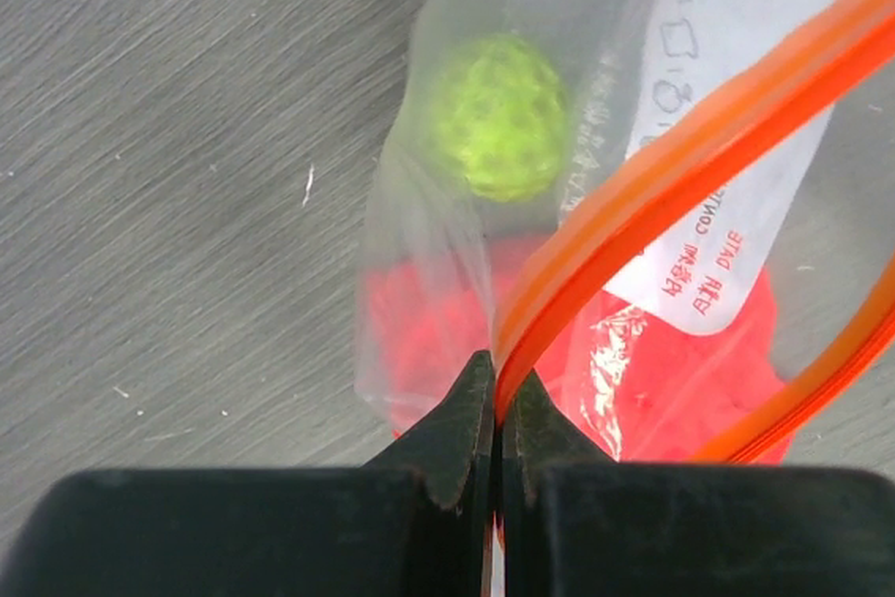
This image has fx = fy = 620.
From the lens, the green fruit is about 0.333m away.
To grasp the green fruit, the gripper must open about 0.076m.
From the viewpoint of this photo, the bag is 0.331m away.
